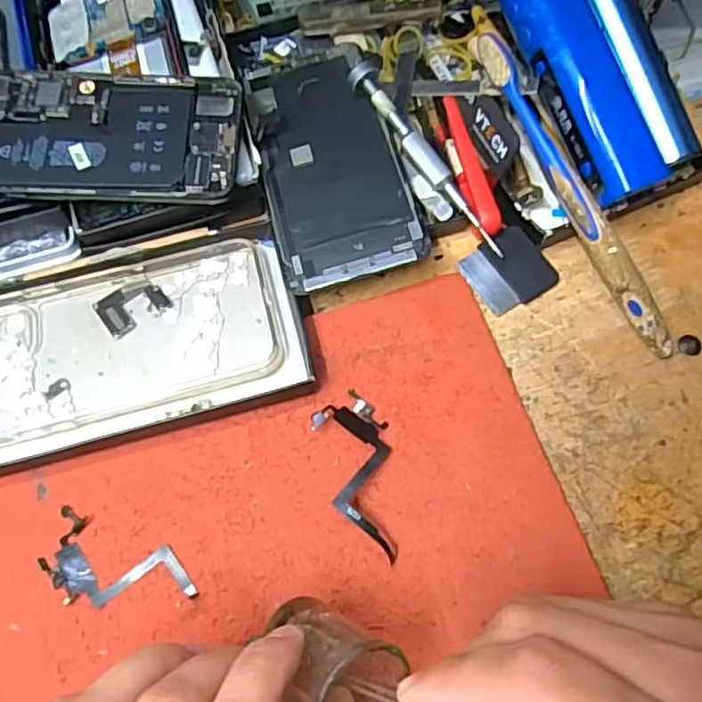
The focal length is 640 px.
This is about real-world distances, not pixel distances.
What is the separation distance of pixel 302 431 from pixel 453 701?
155 mm

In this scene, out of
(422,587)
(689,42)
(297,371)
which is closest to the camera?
(422,587)

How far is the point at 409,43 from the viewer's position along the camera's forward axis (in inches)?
14.47

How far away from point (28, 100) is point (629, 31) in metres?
0.31

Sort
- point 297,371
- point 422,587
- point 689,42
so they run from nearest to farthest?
point 422,587, point 297,371, point 689,42

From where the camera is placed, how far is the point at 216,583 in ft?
0.91

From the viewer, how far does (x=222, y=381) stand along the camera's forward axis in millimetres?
310

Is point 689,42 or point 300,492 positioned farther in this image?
point 689,42

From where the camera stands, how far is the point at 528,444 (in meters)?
0.29

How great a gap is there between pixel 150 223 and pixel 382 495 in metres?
0.18

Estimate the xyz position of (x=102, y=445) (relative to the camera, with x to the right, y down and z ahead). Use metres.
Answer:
(-0.117, 0.045, 0.301)

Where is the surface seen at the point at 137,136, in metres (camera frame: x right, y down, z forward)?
(-0.108, -0.109, 0.324)

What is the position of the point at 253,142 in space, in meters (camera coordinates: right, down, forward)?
(-0.051, -0.109, 0.334)

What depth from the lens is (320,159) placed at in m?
0.34

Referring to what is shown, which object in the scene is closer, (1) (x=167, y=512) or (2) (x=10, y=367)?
(1) (x=167, y=512)

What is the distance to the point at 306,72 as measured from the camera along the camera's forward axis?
366mm

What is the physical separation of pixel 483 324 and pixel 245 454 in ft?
0.43

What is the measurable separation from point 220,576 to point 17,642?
0.09 m

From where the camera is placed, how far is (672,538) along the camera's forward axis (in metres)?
0.28

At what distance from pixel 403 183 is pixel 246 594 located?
21.1 cm

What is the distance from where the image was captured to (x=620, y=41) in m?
0.33

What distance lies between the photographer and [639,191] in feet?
1.05

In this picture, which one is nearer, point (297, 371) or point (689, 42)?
point (297, 371)
